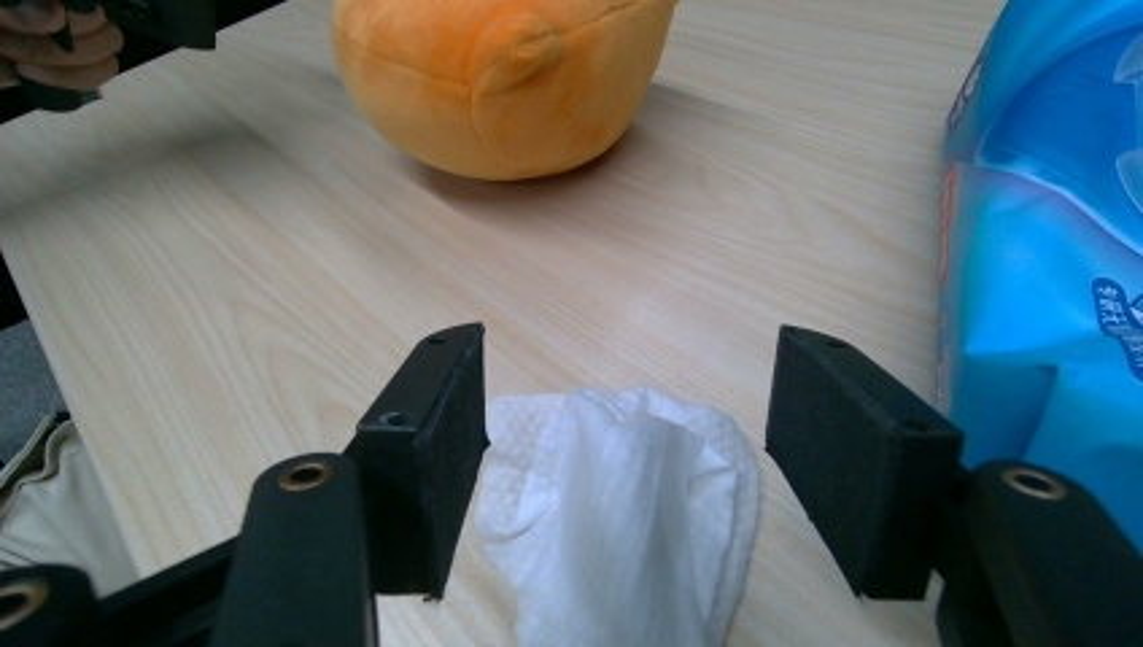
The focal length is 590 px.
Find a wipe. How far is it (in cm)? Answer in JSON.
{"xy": [615, 505], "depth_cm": 13.3}
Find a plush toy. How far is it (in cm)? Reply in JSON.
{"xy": [497, 84], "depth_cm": 20.9}
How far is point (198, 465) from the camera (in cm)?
19.7
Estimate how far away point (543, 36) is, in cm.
20.1
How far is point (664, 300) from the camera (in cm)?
21.2
